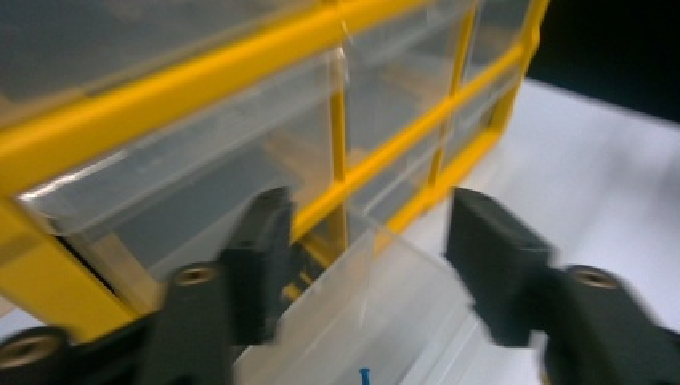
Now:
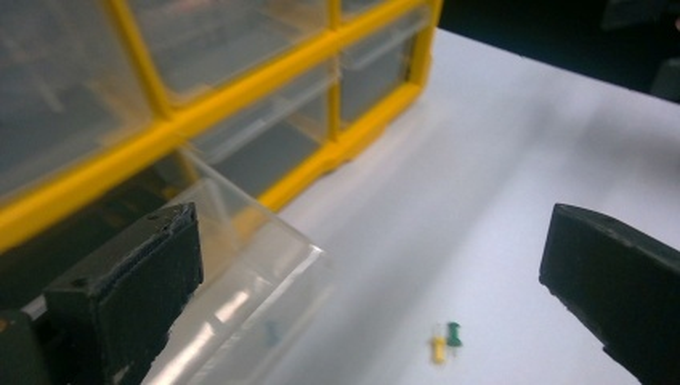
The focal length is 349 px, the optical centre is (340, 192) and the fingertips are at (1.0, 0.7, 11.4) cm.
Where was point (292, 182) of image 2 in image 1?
[399, 222]
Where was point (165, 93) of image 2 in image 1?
[345, 160]
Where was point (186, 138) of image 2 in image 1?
[350, 195]
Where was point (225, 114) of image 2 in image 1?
[376, 173]
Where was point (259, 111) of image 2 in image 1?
[397, 169]
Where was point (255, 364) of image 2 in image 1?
out of view
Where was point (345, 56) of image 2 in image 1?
[455, 117]
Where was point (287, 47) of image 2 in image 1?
[419, 114]
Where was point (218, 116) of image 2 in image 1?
[372, 175]
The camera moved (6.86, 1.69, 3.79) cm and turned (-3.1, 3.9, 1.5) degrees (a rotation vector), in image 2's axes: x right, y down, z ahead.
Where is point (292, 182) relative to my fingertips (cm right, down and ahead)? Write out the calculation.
In image 1: (399, 222)
Lens distortion: small
Corrected for the turn = (399, 222) rotated by (3.1, -3.9, -1.5) degrees = (375, 202)
Disparity in x = 375 - 292 = 83 px
Pixels from centre = 375 - 340 = 35 px
Depth = (focal length * move right - pixels from centre * move ahead) / disparity = (349 * 6.86 - 35 * 3.79) / 83 = (2394.14 - 132.65) / 83 = 2261.49 / 83 = 27.2 cm
Right of the camera = (x - centre x) * depth / focal length = (292 - 340) * 27.2 / 349 = -3.7 cm
Down from the camera = (y - centre y) * depth / focal length = (182 - 192) * 27.2 / 349 = -0.8 cm
Offset = (right, down, depth) - fingertips = (-3.7, -0.8, 27.2) - (1.0, 0.7, 11.4) = (-4.7, -1.5, 15.8) cm
Between the fingers? no
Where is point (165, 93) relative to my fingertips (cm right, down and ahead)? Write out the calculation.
In image 1: (345, 160)
Lens distortion: small
Corrected for the turn = (345, 160) rotated by (3.1, -3.9, -1.5) degrees = (320, 141)
Disparity in x = 320 - 165 = 155 px
Pixels from centre = 320 - 340 = -20 px
Depth = (focal length * move right - pixels from centre * move ahead) / disparity = (349 * 6.86 - (-20) * 3.79) / 155 = (2394.14 - (-75.8)) / 155 = 2469.94 / 155 = 15.9 cm
Right of the camera = (x - centre x) * depth / focal length = (165 - 340) * 15.9 / 349 = -8.0 cm
Down from the camera = (y - centre y) * depth / focal length = (93 - 192) * 15.9 / 349 = -4.5 cm
Offset = (right, down, depth) - fingertips = (-8.0, -4.5, 15.9) - (1.0, 0.7, 11.4) = (-9.0, -5.2, 4.5) cm
Between the fingers? no
